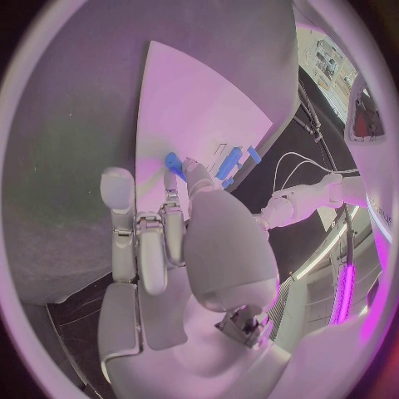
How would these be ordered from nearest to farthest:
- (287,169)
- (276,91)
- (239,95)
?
(239,95) < (276,91) < (287,169)

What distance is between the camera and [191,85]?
2.90 inches

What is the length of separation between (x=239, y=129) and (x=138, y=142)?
0.17 m

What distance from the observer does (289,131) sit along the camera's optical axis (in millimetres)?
509

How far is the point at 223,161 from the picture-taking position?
0.20 m

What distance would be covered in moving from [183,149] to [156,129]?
0.153 ft

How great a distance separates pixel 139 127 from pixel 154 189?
0.274 feet

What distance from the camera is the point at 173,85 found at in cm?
6.6

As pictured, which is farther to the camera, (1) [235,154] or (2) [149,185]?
(1) [235,154]

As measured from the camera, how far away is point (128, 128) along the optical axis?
72mm

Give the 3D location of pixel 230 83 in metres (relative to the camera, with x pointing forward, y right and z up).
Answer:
(0.092, 0.038, 0.100)

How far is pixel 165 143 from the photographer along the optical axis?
10.5 cm

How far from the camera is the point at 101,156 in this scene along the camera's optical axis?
7.0 cm

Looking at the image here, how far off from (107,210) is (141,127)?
0.10 m

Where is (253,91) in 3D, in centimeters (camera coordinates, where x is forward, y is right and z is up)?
(12.0, 8.3, 12.5)

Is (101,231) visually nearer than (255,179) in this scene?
Yes

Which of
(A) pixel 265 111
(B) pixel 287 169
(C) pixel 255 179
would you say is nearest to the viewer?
(A) pixel 265 111

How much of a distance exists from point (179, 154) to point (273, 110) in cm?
27.2

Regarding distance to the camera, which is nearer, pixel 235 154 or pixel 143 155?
pixel 143 155

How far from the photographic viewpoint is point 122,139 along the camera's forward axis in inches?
2.97

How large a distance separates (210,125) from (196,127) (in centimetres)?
2.4

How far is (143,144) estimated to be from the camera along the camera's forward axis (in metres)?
0.09

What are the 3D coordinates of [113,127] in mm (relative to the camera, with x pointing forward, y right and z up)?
(63, -60, 42)
